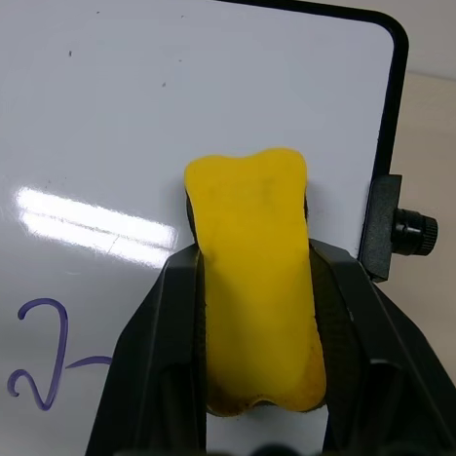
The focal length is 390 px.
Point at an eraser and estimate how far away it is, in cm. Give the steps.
Location: (254, 291)
Endpoints: (243, 157), (266, 402)
Size in pixels = sqrt((266 - 243)^2 + (402 - 157)^2) = 246 px
Actual size: about 6.3 cm
Distance = focal length * actual size / size in pixels = 390 * 6.3 / 246 = 10.0 cm
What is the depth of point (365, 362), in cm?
6.3
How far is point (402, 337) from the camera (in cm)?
6.6
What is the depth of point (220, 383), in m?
0.089
